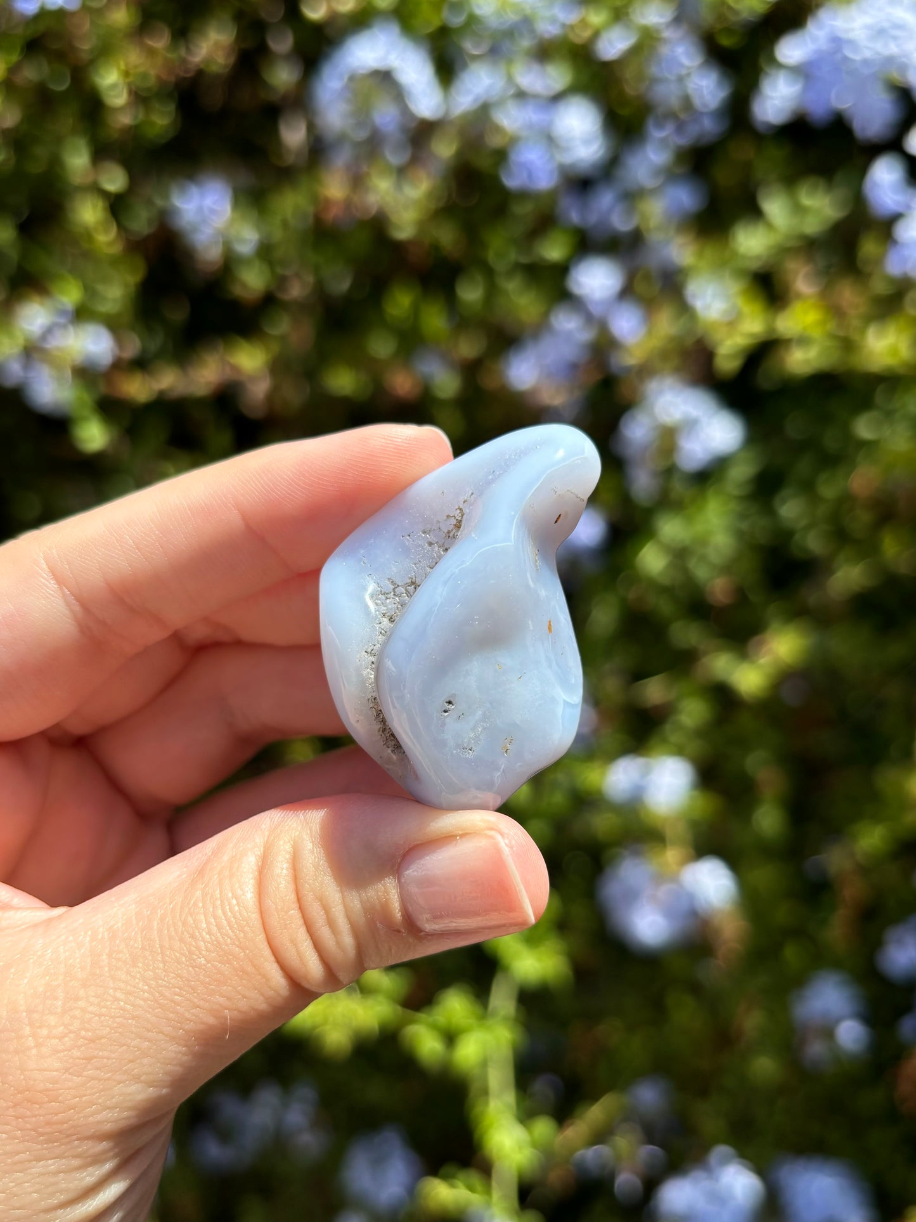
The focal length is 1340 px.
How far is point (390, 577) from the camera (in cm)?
14.9
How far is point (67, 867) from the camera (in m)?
0.182
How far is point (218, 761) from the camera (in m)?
0.202
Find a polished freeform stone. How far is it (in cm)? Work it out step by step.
Location: (463, 619)
Opposite edges: (419, 798), (507, 435)
Apparent size = sqrt((507 - 419)^2 + (798 - 435)^2) = 374 px
Physical size ≈ 4.1 cm
Distance from the camera = focal length * physical size / apparent size = 1340 * 4.1 / 374 = 14.7 cm
